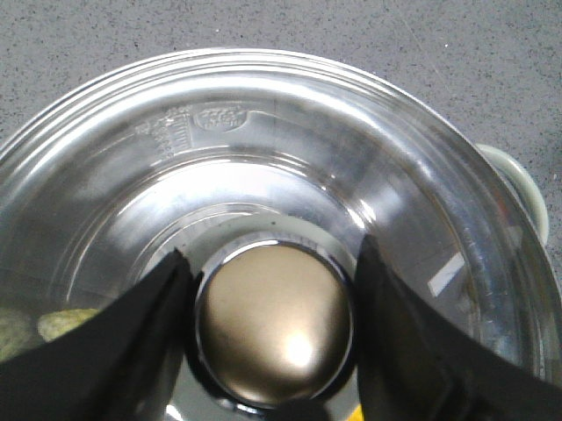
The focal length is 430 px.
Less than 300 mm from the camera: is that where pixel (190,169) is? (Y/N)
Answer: Y
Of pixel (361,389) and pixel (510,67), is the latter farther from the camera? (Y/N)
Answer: Y
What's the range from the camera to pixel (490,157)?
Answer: roughly 221 mm
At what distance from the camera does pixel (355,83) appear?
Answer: roughly 200 mm
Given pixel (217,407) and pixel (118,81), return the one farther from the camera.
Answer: pixel (118,81)
